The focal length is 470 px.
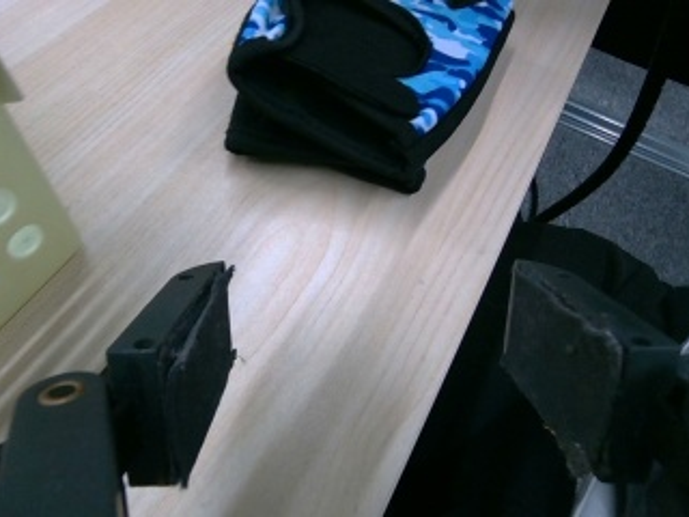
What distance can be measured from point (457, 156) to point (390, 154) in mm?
34

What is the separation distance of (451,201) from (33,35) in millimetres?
177

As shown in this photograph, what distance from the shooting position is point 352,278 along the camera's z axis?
0.483ft

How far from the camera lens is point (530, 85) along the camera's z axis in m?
0.202

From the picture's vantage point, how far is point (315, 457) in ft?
0.397

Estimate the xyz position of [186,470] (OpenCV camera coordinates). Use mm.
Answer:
(-24, 33, 71)

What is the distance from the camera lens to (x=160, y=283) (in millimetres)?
139

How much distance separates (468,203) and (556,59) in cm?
9.8

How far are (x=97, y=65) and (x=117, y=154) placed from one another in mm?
47

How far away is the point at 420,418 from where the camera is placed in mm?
129

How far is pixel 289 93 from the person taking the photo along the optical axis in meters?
0.147

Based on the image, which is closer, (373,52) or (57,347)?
(57,347)

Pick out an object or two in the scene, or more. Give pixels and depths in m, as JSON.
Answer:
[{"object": "glove", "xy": [362, 74], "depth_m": 0.150}]

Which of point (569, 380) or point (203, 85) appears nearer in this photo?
point (569, 380)

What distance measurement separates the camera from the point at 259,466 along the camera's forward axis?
0.387 ft

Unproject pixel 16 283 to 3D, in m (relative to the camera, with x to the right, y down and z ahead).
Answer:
(-0.087, 0.007, 0.121)

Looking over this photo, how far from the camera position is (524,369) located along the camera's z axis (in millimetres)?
90
